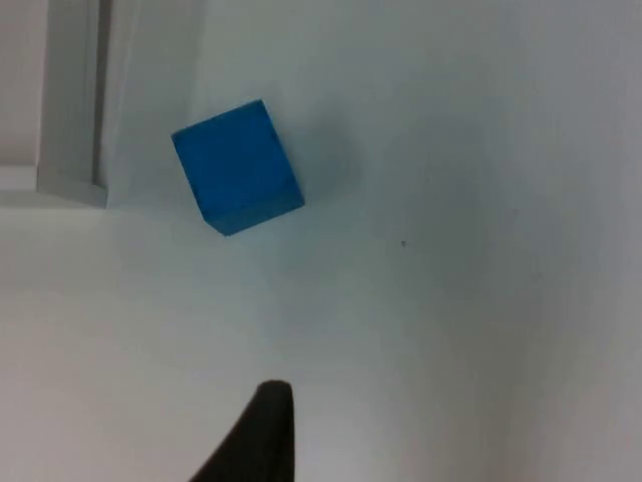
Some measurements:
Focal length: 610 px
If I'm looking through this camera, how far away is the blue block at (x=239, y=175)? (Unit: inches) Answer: Around 11.8 inches.
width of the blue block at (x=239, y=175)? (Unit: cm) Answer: That'd be about 4.8 centimeters.
